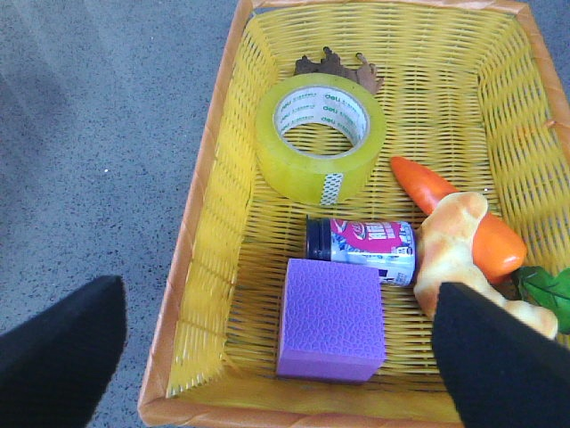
Question: Sweeping a vertical line from the image's left edge toward its right, would it reach the tape before the orange carrot?
A) yes B) no
Answer: A)

Question: Sweeping across the picture rightward, which of the orange carrot or the tape gets touched first?
A) the orange carrot B) the tape
Answer: B)

Question: If something struck the yellow basket seen at x=472, y=98 on its left as seen in the photo, would the yellow basket seen at x=472, y=98 move toward the edge or the middle of the frame?
A) the edge B) the middle
Answer: A)

Question: Discarding the one that sits higher in the picture, which of the tape or the orange carrot is kept?
A) the tape B) the orange carrot
Answer: B)

Question: If you scatter-plot the objects' pixel coordinates on matplotlib's default y-up axes without inverting them, which of the orange carrot or the tape is plotted higher?
A) the tape B) the orange carrot
Answer: B)

